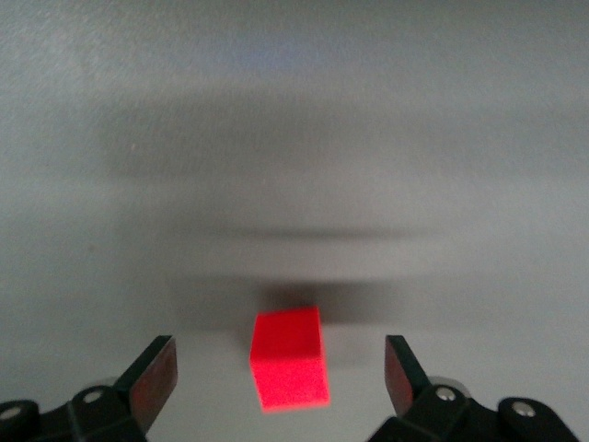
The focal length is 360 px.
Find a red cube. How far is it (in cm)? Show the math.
Pixel: (287, 356)
Opposite edges: (282, 311), (293, 409)
Size in the image = √((293 − 282)² + (409 − 311)²) = 99 px
Physical size ≈ 4.7 cm
Depth = focal length × physical size ÷ size in the image = 360 × 4.7 ÷ 99 = 17.1 cm
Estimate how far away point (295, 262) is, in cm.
18.3
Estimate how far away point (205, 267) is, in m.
0.184
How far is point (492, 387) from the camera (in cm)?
21.3
